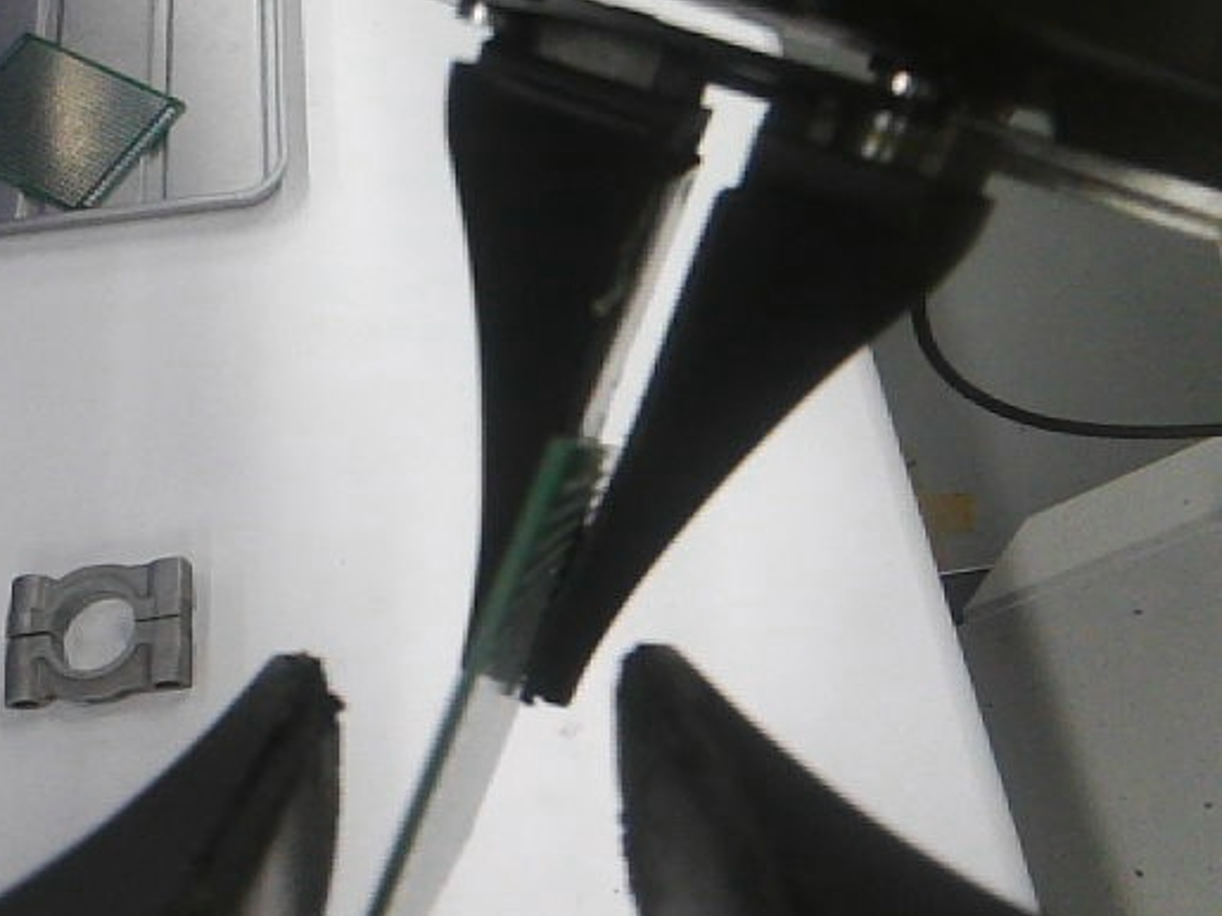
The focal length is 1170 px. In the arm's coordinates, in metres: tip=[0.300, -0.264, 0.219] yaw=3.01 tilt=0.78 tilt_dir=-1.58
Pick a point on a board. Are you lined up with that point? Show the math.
Board: pixel (537, 546)
Going straight down, the gripper lands at: (530, 910)
Error right in the picture ≈ 0.007 m
Error up in the picture ≈ 0.028 m
Picture right, in the arm's axes = (cos(yaw), sin(yaw)) = (cos(3.01), sin(3.01)) = (-0.991, 0.131)
Picture up, in the arm's axes = (-sin(yaw), cos(yaw)) = (-0.131, -0.991)
Move = error right × picture right + error up × picture up = 0.007 × (-0.991, 0.131) + 0.028 × (-0.131, -0.991) = (-0.011, -0.027) m
Goal = tip + move = (0.300, -0.264) + (-0.011, -0.027) = (0.289, -0.291) m
Distance to move = √((-0.011)² + (-0.027)²) = 0.029 m
Lined up (within 0.02 m)? 0.029 ≥ 0.02, so no
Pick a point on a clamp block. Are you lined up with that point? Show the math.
Clamp block: pixel (103, 637)
Going straight down, the gripper lands at: (530, 910)
Error right in the picture ≈ -0.126 m
Error up in the picture ≈ 0.073 m
Picture right, in the arm's axes = (cos(yaw), sin(yaw)) = (cos(3.01), sin(3.01)) = (-0.991, 0.131)
Picture up, in the arm's axes = (-sin(yaw), cos(yaw)) = (-0.131, -0.991)
Move = error right × picture right + error up × picture up = -0.126 × (-0.991, 0.131) + 0.073 × (-0.131, -0.991) = (0.115, -0.089) m
Goal = tip + move = (0.300, -0.264) + (0.115, -0.089) = (0.415, -0.353) m
Distance to move = √(0.115² + (-0.089)²) = 0.145 m
Lined up (within 0.02 m)? 0.145 ≥ 0.02, so no
